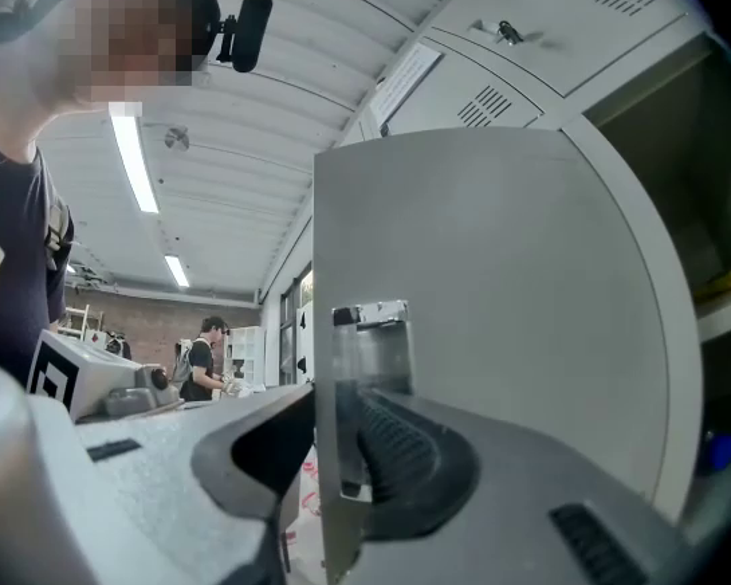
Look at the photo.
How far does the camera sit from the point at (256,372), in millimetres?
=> 3364mm.
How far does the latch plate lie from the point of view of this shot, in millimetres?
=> 114mm.
